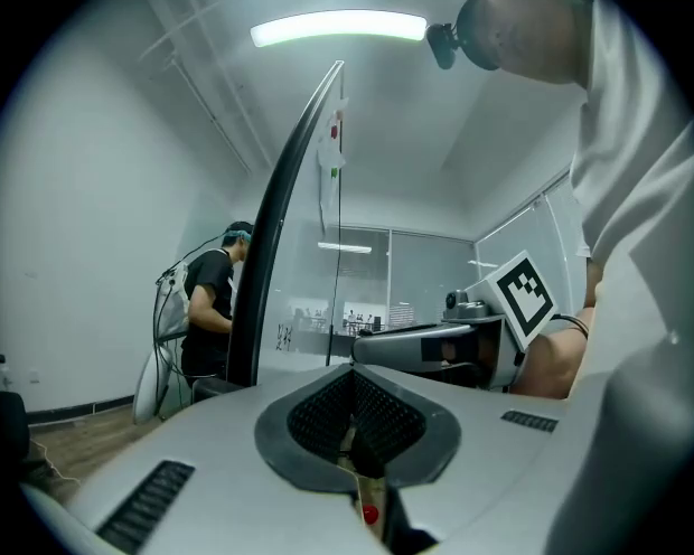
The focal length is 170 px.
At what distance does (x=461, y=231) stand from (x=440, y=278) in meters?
0.841

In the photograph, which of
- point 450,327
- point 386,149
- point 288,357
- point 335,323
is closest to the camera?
point 450,327

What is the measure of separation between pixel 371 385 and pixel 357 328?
6.284 feet

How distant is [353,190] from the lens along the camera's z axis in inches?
89.91

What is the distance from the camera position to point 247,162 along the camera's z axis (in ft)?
7.330

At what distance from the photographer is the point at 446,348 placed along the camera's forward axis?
0.393 ft

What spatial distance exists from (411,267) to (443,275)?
461 mm

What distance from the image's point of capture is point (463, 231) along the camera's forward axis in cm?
214.1

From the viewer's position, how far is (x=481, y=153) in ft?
5.826

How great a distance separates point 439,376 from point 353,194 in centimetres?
249.6

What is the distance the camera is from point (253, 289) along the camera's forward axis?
99 mm

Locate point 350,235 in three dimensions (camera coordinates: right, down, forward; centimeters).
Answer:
(5.0, -54.4, 214.7)

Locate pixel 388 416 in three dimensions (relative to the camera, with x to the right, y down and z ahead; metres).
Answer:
(0.020, 0.065, 0.064)

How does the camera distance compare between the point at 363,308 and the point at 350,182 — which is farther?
the point at 350,182

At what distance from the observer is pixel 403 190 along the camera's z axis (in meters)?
2.284

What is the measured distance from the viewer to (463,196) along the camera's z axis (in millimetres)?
2278

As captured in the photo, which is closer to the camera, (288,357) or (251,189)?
(288,357)

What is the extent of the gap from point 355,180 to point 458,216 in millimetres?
1639

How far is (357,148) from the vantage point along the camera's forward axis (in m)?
2.208

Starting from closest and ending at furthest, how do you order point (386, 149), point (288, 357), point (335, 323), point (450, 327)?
point (450, 327) → point (288, 357) → point (335, 323) → point (386, 149)

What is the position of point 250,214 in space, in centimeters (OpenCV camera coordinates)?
(-143.2, -94.2, 223.1)

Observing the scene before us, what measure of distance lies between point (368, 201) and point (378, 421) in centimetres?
246.7

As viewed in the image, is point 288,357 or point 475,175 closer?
point 288,357
